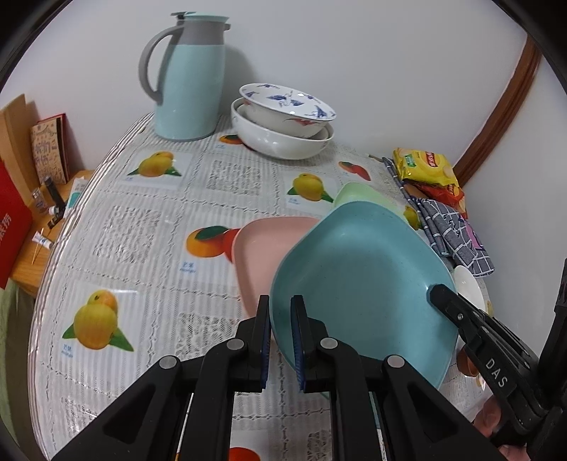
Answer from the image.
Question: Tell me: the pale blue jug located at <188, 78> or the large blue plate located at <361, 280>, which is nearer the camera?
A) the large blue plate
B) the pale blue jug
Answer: A

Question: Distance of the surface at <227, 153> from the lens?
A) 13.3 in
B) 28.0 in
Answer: A

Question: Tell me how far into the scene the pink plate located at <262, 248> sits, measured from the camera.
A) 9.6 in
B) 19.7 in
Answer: A

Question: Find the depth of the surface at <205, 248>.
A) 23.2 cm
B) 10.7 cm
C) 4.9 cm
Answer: A

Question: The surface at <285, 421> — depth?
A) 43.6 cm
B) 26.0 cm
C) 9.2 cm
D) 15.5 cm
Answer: D

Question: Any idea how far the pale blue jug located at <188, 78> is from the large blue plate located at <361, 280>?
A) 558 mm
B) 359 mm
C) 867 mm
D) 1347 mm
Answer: B

